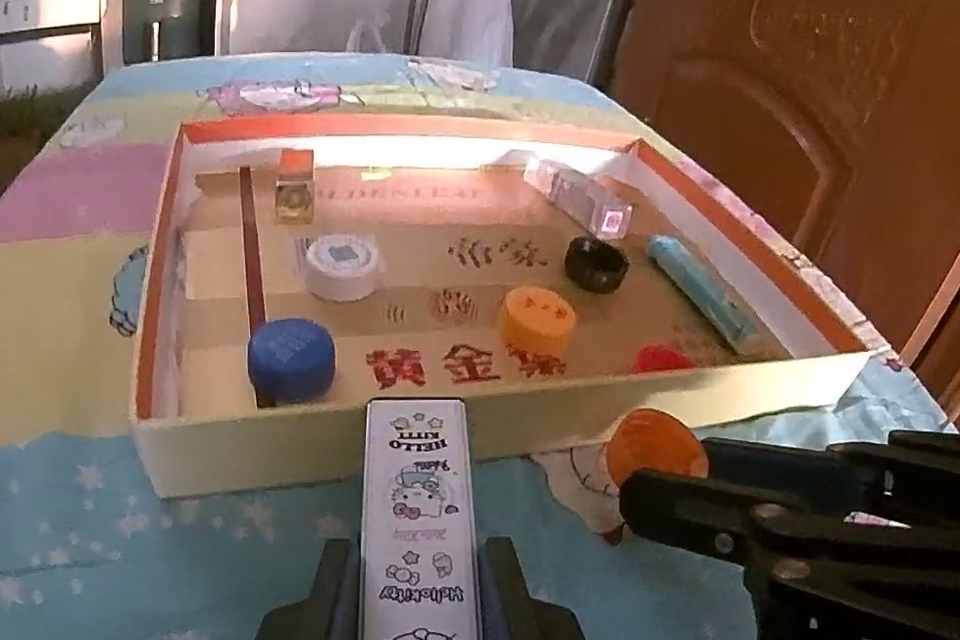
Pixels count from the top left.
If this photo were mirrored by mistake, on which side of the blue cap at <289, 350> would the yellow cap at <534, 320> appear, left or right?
left
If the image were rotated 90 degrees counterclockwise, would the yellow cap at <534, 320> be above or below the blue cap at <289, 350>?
above
